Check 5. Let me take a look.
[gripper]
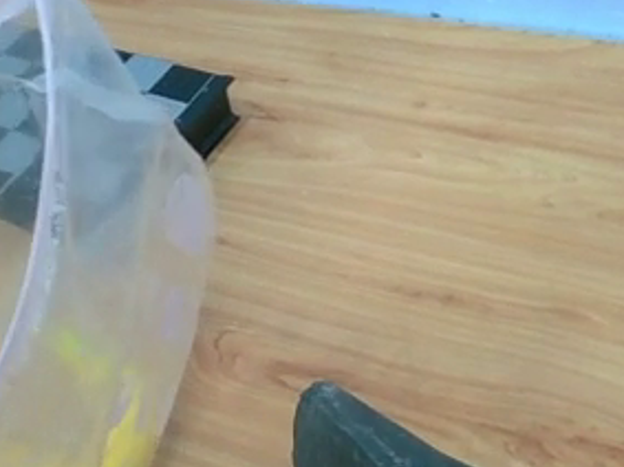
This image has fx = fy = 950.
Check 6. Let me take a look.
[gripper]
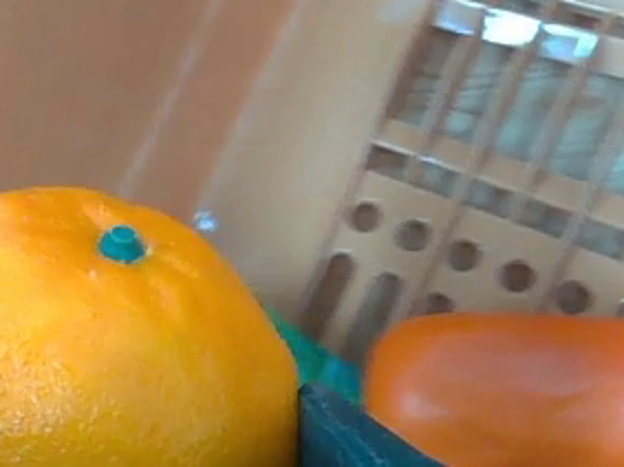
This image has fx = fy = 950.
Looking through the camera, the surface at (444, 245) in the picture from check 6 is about 30 centimetres away.
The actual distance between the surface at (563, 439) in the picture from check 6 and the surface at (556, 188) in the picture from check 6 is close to 8 centimetres.
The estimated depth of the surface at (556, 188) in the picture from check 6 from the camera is 29 centimetres.
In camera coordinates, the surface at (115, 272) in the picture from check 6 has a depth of 12 centimetres.
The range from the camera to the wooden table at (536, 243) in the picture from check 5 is 60 centimetres.
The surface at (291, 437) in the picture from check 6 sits 13 centimetres from the camera.
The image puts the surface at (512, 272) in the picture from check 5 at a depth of 59 centimetres.
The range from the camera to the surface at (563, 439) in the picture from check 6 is 24 centimetres.
